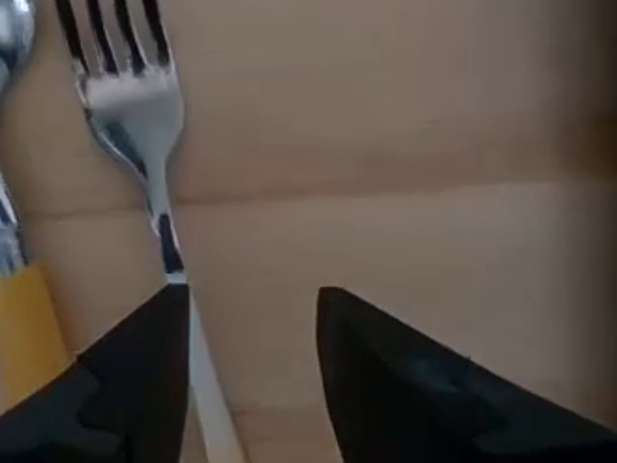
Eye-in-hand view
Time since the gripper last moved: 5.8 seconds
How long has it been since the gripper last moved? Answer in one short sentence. It has been 5.8 seconds since the gripper last moved.
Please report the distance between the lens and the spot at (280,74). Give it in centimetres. 13.4 centimeters
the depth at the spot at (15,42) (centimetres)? 11.7 centimeters
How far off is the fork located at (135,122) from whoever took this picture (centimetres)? 12.6 centimeters
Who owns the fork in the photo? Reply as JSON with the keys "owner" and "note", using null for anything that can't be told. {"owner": null, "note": "The photo does not show who owns the fork."}
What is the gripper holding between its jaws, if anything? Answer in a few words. Nothing, the jaws are open
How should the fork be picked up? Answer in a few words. By the handle, not the tines
